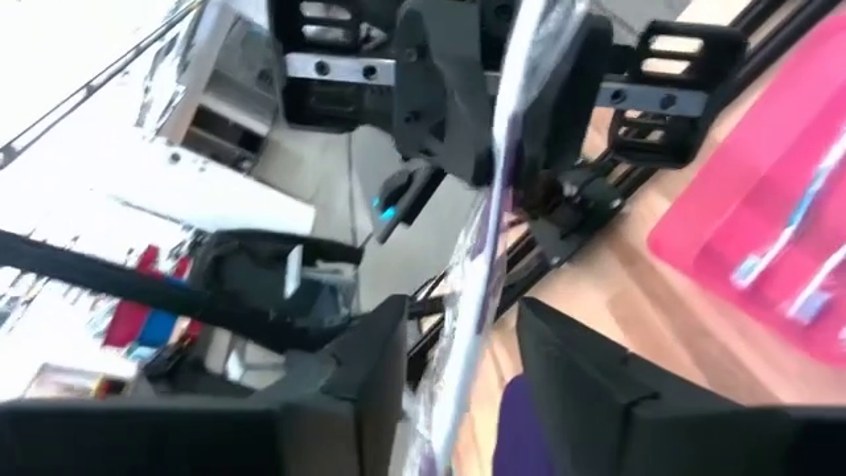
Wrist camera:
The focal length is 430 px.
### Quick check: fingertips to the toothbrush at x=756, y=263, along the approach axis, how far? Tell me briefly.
Looks like 10.3 inches.

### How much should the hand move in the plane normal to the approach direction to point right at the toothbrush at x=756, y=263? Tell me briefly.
Move 11.6 inches to the right and 4.0 inches down.

